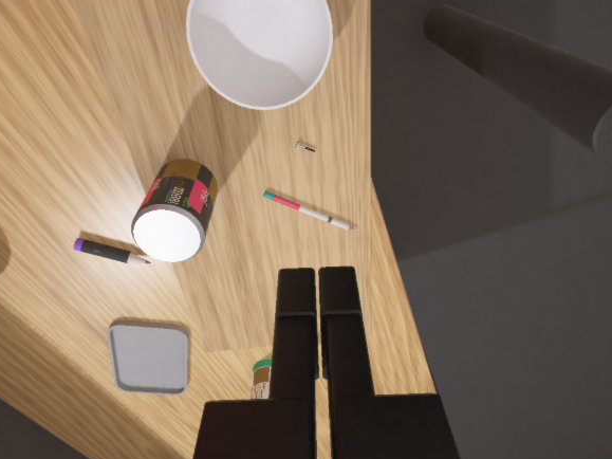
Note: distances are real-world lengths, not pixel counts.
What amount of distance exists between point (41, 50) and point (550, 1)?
115.3 centimetres

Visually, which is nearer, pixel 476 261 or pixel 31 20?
pixel 31 20

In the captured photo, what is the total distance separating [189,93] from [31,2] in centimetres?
16.1

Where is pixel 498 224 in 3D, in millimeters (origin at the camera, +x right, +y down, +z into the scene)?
(687, -17, 1430)

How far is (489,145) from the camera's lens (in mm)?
1248

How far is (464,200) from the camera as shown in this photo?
1363 mm

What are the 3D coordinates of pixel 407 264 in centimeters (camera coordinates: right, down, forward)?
(38.5, 13.4, 152.2)

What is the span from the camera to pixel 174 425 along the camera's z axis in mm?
829

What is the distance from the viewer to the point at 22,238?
54.3 cm

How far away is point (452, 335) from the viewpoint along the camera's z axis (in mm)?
1777

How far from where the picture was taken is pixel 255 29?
15.76 inches

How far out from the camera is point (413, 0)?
3.305 ft

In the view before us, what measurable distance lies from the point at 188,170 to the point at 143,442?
694mm

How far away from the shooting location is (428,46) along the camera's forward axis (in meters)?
1.071

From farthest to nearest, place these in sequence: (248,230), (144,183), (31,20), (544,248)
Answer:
(544,248) → (248,230) → (144,183) → (31,20)

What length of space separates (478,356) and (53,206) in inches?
73.73

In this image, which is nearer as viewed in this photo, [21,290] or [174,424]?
[21,290]

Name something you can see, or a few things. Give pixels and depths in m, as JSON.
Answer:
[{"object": "pen", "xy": [307, 210], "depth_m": 0.524}, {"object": "can", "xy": [175, 212], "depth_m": 0.397}, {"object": "tray", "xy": [149, 356], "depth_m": 0.694}, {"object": "bowl", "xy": [259, 37], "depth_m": 0.405}, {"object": "marker", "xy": [107, 252], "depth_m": 0.544}]
